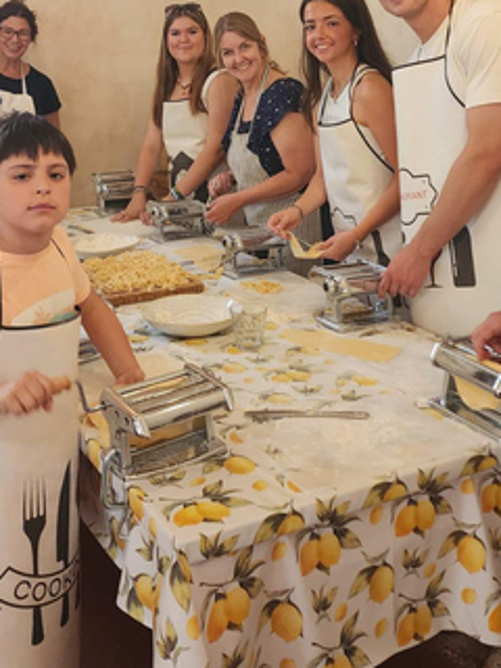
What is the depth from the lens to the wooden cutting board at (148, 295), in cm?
230.3
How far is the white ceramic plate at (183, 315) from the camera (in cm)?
209.6
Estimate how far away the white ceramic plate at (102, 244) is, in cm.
294.5
